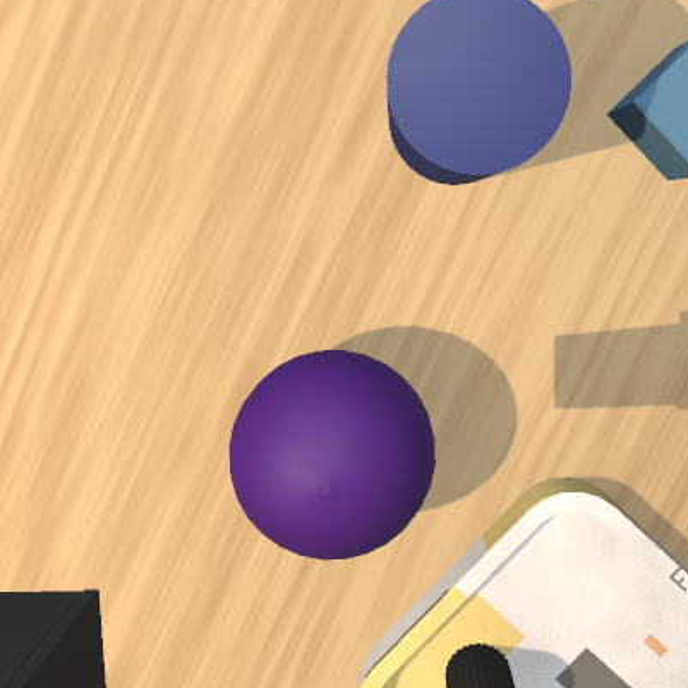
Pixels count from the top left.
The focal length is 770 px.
The real-world distance between the cylinder at column 476, row 84 and the tray at column 565, row 644 is approximately 18.1 centimetres.
The real-world distance between the ball at column 331, row 455 and the point at column 577, row 553 is approximately 10.3 centimetres.
The real-world distance between the point at column 259, row 357 and the point at column 549, row 205 is approximately 10.1 centimetres.
The real-world distance between the point at column 374, row 289 and the point at column 290, row 589 is approximately 10.1 centimetres.
The real-world distance between the point at column 158, row 234 and the point at column 256, row 237 is approximately 3.0 centimetres.
The image puts the cylinder at column 476, row 84 at a depth of 16.3 centimetres.
From the lens, the ball at column 331, row 455 is about 19.0 centimetres away.
